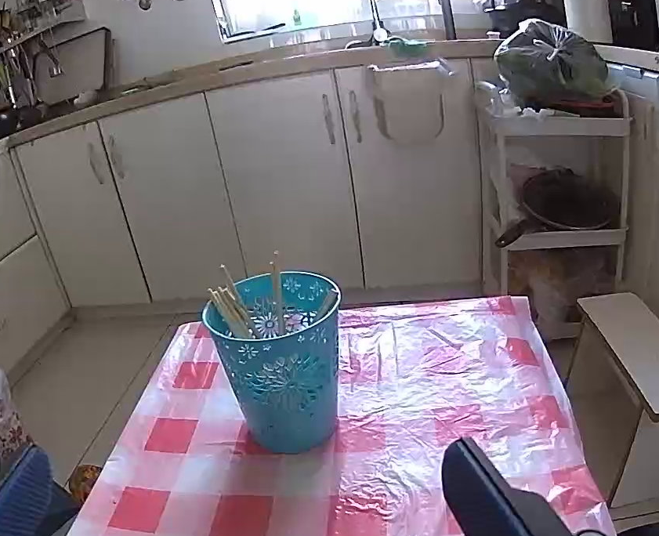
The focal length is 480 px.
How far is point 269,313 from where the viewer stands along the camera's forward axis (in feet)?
1.689

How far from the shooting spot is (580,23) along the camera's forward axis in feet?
3.594

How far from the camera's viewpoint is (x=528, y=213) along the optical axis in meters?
1.153

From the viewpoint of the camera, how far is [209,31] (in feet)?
5.484

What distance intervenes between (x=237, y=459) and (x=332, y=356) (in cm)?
15.6

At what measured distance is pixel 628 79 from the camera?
3.049 ft

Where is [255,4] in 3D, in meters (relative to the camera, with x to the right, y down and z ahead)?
(-0.245, -1.031, 1.660)

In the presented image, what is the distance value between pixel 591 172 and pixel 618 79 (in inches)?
12.17

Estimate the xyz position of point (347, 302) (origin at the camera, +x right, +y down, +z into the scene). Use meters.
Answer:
(0.058, 0.110, 1.535)

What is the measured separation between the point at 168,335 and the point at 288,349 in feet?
4.043

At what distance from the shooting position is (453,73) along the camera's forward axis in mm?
1086

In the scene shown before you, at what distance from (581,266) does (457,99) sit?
0.545 meters

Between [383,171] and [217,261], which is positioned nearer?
[383,171]

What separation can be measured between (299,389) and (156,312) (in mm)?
1326

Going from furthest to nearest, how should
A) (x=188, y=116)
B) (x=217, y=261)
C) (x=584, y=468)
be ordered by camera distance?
(x=217, y=261) → (x=188, y=116) → (x=584, y=468)

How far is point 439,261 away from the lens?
4.712 ft

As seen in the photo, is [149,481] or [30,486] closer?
[30,486]

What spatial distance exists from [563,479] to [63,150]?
1.571 meters

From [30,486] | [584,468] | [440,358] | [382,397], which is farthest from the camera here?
[440,358]

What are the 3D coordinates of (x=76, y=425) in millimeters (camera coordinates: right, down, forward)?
(-701, 439, 1162)

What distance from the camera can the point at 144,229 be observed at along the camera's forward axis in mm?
1480

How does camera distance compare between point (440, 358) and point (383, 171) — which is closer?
point (440, 358)

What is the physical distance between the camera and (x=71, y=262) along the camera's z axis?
5.125 ft
